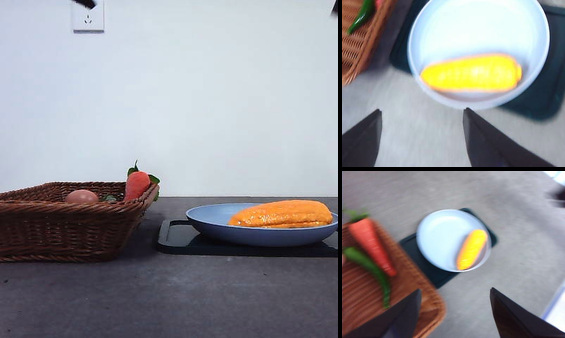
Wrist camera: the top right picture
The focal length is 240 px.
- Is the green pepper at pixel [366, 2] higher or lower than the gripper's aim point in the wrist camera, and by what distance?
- up: 0.6 cm
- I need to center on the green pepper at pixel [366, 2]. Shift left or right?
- left
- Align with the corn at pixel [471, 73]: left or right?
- right
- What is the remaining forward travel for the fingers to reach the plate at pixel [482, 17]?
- ~27.3 cm
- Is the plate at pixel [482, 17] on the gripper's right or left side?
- right
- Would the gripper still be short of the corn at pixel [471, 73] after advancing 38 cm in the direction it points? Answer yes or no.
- no
